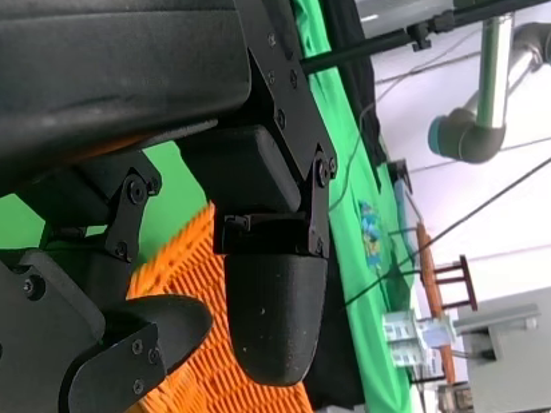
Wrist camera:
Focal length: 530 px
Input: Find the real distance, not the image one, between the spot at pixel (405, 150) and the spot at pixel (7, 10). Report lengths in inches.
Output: Approximately 80.3 in.
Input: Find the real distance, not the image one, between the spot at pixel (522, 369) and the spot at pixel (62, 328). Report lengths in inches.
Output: Approximately 55.6 in.
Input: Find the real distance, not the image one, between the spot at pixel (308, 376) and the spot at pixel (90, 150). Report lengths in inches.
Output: Approximately 36.7 in.
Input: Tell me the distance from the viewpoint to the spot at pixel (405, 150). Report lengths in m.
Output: That's 2.023 m.
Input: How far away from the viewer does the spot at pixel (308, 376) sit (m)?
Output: 0.945 m from the camera.
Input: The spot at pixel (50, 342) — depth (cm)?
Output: Somewhere near 8.8 cm.
